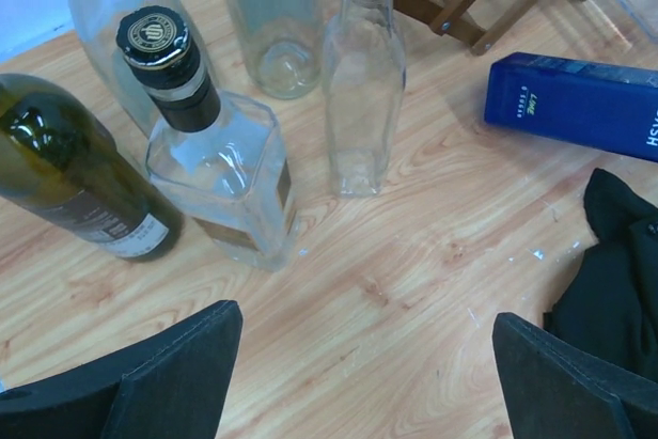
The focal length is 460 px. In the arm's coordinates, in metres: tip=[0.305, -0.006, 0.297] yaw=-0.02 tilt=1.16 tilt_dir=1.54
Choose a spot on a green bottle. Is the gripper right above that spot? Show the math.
Green bottle: at (66, 159)
Going straight down, the gripper lands at: (361, 367)
Gap right in the picture ≈ -0.175 m
Gap up in the picture ≈ 0.105 m
Picture right, in the arm's axes = (cos(yaw), sin(yaw)) = (cos(-0.02), sin(-0.02)) = (1.000, -0.020)
Picture up, in the arm's axes = (-sin(yaw), cos(yaw)) = (0.020, 1.000)
Move = gap right × picture right + gap up × picture up = -0.175 × (1.000, -0.020) + 0.105 × (0.020, 1.000) = (-0.173, 0.108) m
Target = tip + move = (0.305, -0.006) + (-0.173, 0.108) = (0.132, 0.102) m
Length of the move = √((-0.173)² + 0.108²) = 0.204 m
Lined up (within 0.02 m)? 0.204 ≥ 0.02, so no
